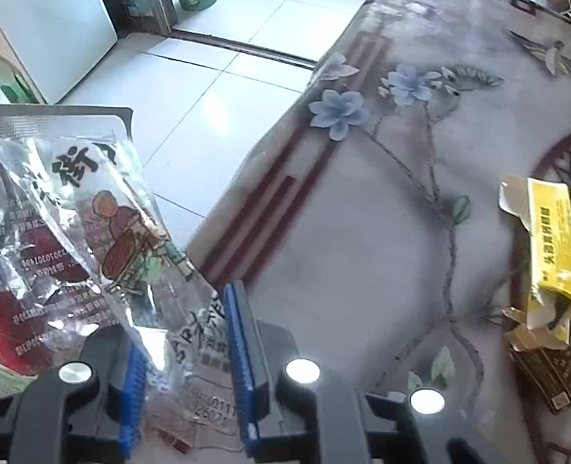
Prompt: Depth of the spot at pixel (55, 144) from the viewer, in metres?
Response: 0.118 metres

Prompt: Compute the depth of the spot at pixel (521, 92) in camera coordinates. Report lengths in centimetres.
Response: 39.7 centimetres

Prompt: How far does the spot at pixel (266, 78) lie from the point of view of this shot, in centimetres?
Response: 147.8 centimetres

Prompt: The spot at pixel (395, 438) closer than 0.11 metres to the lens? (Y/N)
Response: Y

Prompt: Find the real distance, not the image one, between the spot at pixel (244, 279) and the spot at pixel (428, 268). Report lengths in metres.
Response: 0.143 metres

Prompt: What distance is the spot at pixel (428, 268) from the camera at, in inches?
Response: 12.2 inches

